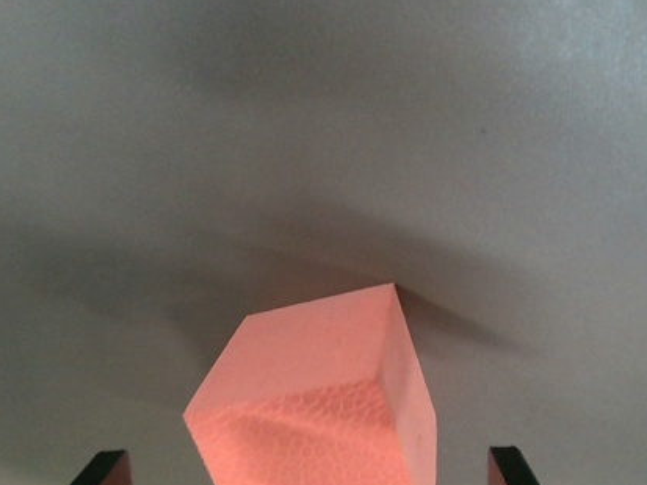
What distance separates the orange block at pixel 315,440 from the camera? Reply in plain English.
I'd say 16.5 centimeters.
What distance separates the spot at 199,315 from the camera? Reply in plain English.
I'd say 23.3 centimeters.
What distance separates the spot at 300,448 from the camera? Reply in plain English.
I'd say 16.7 centimeters.
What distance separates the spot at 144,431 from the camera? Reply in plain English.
I'd say 25.9 centimeters.
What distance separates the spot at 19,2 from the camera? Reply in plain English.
I'd say 20.5 centimeters.
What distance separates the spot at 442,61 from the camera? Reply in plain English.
I'd say 18.4 centimeters.
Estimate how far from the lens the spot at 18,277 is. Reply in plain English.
Maybe 24.3 centimeters.
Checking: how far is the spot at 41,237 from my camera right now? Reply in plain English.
About 23.4 centimeters from the camera.
